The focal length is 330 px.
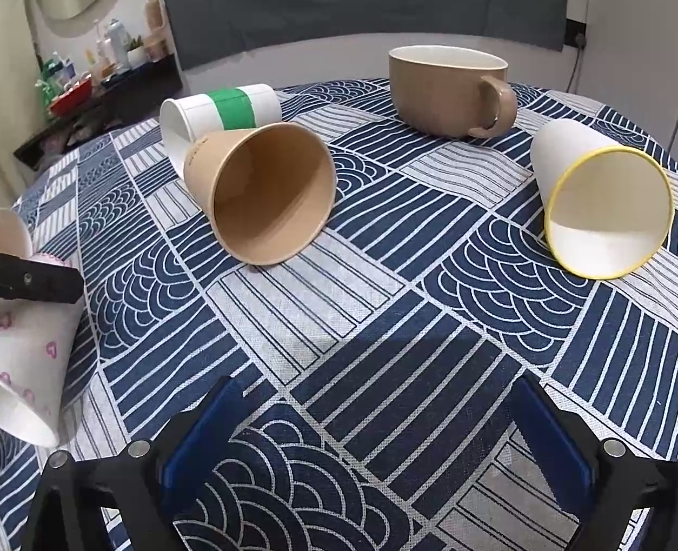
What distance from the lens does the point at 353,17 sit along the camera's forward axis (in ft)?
2.269

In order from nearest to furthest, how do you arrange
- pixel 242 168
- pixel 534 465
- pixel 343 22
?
pixel 534 465
pixel 242 168
pixel 343 22

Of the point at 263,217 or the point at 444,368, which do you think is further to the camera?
the point at 263,217

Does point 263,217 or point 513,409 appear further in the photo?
point 263,217

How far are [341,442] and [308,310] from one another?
0.062 meters

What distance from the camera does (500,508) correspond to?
83 mm

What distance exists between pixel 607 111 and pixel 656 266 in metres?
0.298

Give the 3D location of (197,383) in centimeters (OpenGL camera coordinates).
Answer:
(-6.3, -4.7, -13.2)

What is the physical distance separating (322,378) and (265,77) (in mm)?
988

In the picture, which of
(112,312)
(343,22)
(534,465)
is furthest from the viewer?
(343,22)

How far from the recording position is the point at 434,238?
0.172 m

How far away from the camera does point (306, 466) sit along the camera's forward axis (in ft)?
0.344

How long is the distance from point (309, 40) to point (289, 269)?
878 mm

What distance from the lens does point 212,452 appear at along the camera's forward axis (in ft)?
0.284

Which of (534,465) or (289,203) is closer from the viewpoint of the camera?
(534,465)

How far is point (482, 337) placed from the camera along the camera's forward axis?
5.09 inches

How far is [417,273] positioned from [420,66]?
157 millimetres

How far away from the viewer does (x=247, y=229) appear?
18.6 cm

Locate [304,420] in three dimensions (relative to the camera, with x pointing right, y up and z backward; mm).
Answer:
(-14, -54, -117)

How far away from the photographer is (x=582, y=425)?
6.7cm

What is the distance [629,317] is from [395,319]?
4.85 inches

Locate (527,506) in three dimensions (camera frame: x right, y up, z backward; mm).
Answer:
(63, -80, -80)

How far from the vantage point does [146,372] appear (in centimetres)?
13.8
